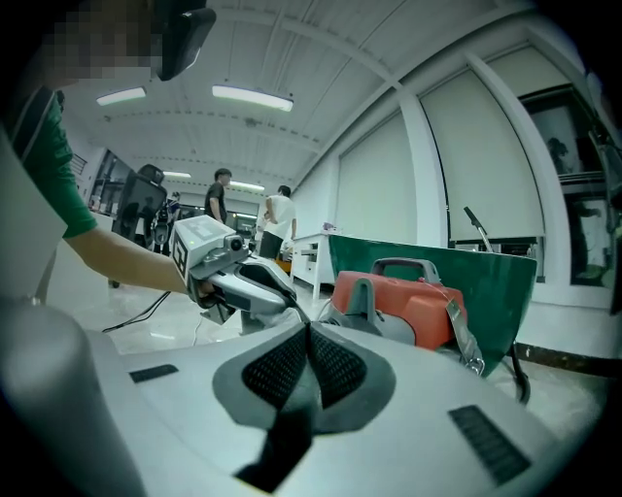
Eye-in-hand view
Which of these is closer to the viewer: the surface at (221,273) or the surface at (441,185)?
The surface at (221,273).
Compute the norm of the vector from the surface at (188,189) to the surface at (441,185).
271.0 inches.
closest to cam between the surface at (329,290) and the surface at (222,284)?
The surface at (222,284).
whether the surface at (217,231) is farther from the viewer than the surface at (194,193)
No.
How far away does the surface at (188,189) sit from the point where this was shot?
169.5 inches.
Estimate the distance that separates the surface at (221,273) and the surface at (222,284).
1.0 inches.
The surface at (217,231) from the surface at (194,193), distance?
249.5 inches.
